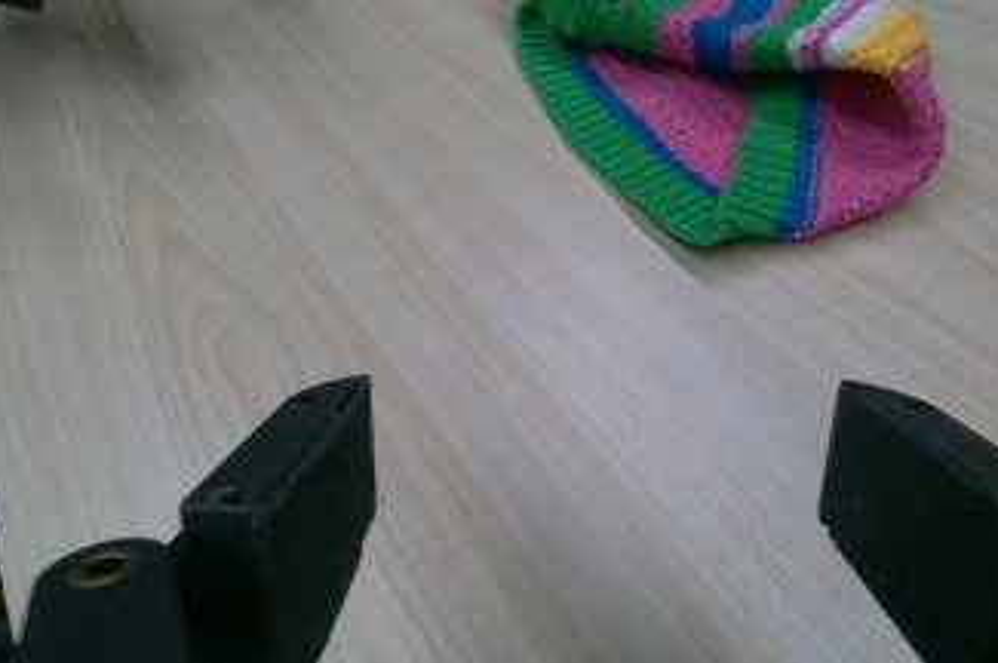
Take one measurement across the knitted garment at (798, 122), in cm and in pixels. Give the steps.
Physical size ≈ 11.4 cm
Endpoints: (557, 122), (944, 122)
Size in the image = 944 − 557 = 387 px
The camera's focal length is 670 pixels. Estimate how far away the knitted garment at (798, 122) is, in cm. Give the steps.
Distance = focal length × physical size / size in the image = 670 × 11.4 / 387 = 19.7 cm
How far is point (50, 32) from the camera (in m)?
0.31
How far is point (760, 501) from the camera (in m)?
0.15
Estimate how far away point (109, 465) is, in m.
0.17
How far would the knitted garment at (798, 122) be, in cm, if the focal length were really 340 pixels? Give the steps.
Distance = focal length × physical size / size in the image = 340 × 11.4 / 387 = 10.0 cm
